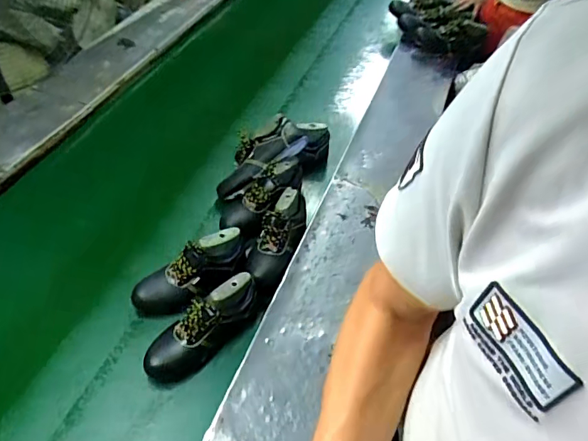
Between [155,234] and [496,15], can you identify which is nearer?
[155,234]

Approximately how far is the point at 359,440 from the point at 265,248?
65.2cm

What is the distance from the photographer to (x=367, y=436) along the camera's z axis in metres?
0.43

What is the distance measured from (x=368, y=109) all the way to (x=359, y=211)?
0.45 meters

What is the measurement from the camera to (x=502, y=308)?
247 mm

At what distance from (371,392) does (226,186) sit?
0.82 meters

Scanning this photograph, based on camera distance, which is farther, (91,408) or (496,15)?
(496,15)

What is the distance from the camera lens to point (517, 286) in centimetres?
23.8

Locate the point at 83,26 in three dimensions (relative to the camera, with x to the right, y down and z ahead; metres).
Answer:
(-1.103, -1.018, 2.404)

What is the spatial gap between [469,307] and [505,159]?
0.09m

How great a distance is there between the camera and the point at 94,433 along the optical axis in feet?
2.71

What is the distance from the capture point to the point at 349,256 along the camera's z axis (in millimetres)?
1068

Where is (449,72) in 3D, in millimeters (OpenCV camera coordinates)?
(542, -518, 1641)

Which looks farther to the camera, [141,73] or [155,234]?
[141,73]

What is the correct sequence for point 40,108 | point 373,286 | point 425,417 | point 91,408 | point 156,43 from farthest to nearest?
1. point 156,43
2. point 40,108
3. point 91,408
4. point 373,286
5. point 425,417

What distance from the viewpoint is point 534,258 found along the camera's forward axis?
0.23m

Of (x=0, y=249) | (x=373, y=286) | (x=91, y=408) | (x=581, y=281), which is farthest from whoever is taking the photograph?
(x=0, y=249)

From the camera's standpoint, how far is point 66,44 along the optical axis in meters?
2.42

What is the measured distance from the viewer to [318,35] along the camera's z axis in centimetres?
168.8

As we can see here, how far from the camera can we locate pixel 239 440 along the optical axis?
30.71 inches

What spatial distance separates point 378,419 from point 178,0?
180.5cm

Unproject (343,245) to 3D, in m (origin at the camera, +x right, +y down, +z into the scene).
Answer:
(0.115, 0.058, 1.081)

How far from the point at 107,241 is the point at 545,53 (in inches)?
44.57
